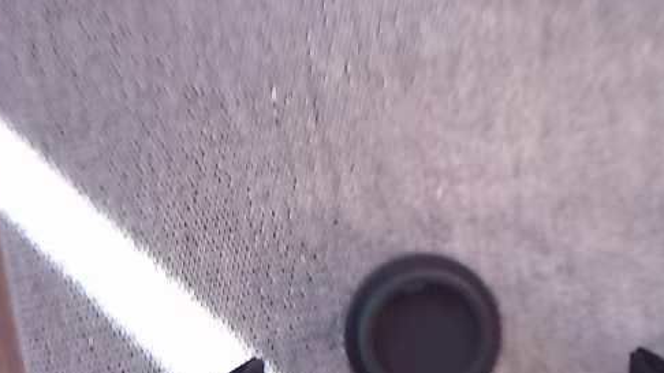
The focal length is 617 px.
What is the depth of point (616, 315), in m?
0.18
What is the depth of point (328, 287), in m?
0.17
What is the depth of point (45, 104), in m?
0.16
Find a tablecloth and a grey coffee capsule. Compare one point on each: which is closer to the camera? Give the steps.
Tablecloth: pixel (525, 108), depth ≈ 17.9 cm
Grey coffee capsule: pixel (424, 334), depth ≈ 13.9 cm
Comparison: 13.9 < 17.9
Closer: grey coffee capsule
